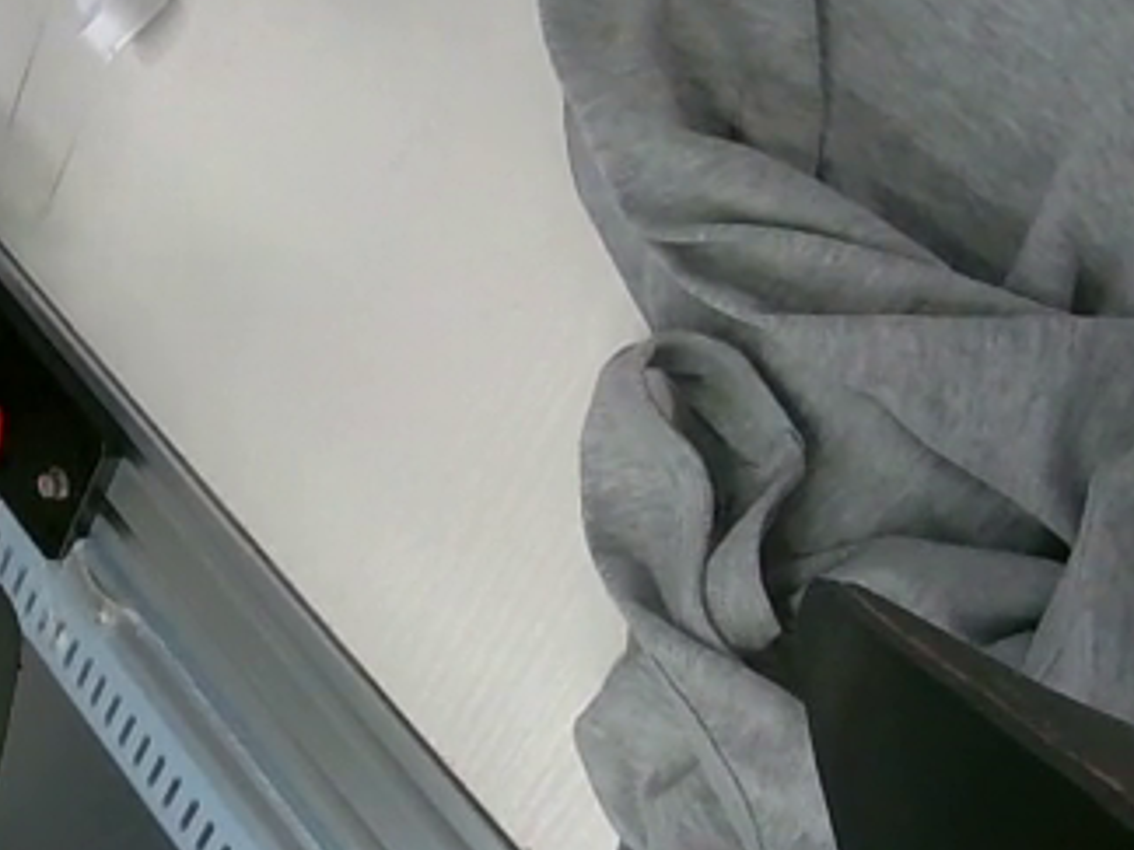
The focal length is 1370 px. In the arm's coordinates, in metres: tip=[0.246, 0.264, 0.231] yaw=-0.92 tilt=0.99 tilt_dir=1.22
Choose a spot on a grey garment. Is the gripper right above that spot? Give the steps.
Grey garment: at (873, 22)
Where the gripper would land: (959, 473)
Error right in the image ≈ -0.036 m
Error up in the image ≈ 0.104 m
Image right, in the arm's axes = (cos(yaw), sin(yaw)) = (cos(-0.92), sin(-0.92)) = (0.606, -0.796)
Image up, in the arm's axes = (-sin(yaw), cos(yaw)) = (0.796, 0.606)
Move = error right × image right + error up × image up = -0.036 × (0.606, -0.796) + 0.104 × (0.796, 0.606) = (0.061, 0.092) m
New position = tip + move = (0.246, 0.264) + (0.061, 0.092) = (0.307, 0.356) m
Distance to move = √(0.061² + 0.092²) = 0.110 m
Lined up (within 0.02 m)? 0.110 ≥ 0.02, so no
